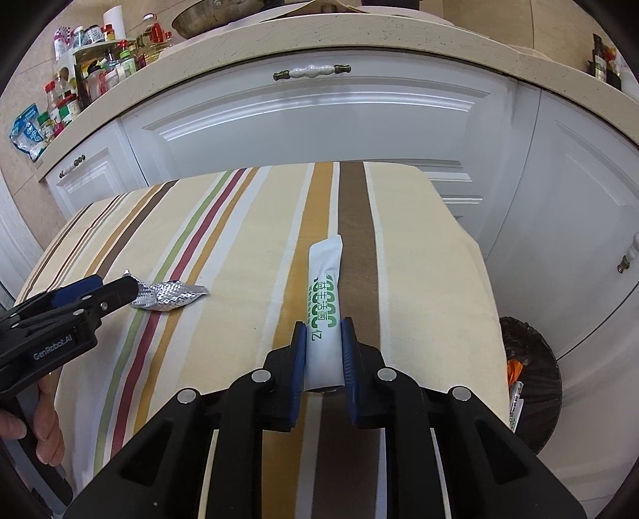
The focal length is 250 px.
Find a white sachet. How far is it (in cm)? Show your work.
Position in the image: (324, 288)
Edge pixels: (306, 312), (339, 312)
Size in pixels = 339 − 306 = 33 px
Physical size ≈ 1.6 cm
Distance = focal length × physical size ÷ size in pixels = 250 × 1.6 ÷ 33 = 12.1 cm
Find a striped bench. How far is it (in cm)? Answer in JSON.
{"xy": [419, 280], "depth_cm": 15.7}
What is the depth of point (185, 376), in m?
0.12
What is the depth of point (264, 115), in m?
0.35
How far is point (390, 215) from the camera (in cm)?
20.6
